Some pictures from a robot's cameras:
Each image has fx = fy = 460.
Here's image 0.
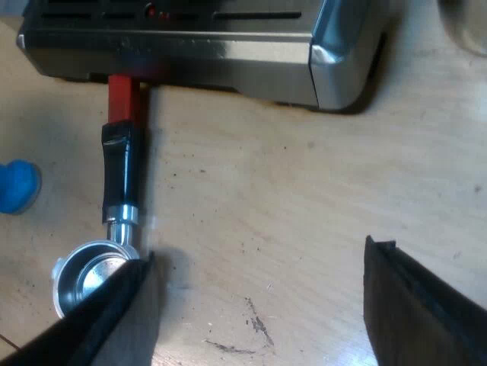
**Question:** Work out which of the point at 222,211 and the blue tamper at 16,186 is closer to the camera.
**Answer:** The point at 222,211

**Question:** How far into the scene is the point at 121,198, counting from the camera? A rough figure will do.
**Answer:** 34 cm

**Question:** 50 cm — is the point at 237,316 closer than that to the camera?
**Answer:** Yep

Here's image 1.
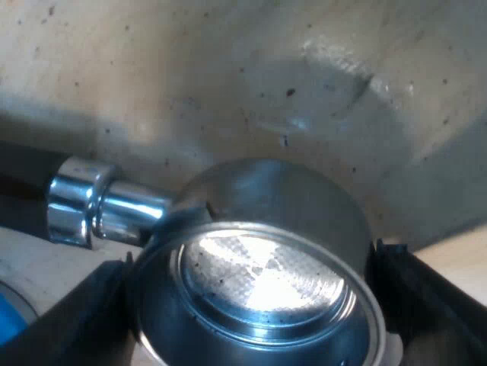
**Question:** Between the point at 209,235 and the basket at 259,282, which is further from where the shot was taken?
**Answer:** The basket at 259,282

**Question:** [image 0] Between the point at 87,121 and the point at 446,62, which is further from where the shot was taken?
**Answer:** The point at 87,121

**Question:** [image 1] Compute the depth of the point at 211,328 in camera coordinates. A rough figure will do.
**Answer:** 13 cm

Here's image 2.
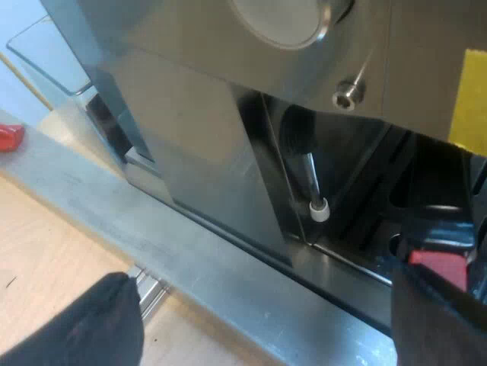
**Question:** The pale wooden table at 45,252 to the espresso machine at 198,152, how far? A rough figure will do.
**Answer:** 25 cm

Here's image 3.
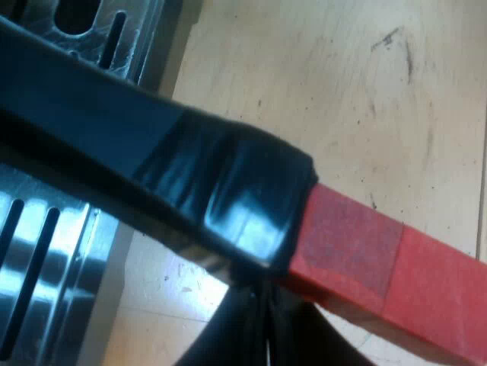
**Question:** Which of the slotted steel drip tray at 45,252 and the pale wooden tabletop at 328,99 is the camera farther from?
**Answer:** The pale wooden tabletop

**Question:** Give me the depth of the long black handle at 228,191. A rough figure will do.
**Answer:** 8 cm

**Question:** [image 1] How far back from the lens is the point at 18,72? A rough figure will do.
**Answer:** 13 cm

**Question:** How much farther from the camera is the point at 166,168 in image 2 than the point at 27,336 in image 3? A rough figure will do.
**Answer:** 14 cm

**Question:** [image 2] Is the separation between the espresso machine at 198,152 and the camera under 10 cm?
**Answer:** Nope

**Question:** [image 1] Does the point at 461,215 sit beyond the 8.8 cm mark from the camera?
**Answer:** Yep

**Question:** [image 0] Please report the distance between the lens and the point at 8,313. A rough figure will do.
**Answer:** 38 cm

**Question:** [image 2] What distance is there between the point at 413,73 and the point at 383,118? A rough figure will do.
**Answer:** 2 cm

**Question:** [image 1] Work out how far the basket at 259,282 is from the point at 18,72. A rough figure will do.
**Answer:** 9 cm

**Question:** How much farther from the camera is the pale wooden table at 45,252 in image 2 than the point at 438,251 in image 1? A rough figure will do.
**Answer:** 32 cm

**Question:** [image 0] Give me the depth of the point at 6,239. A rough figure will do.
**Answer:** 41 cm

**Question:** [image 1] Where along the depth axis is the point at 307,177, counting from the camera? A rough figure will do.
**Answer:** 11 cm

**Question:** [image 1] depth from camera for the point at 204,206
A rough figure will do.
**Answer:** 10 cm

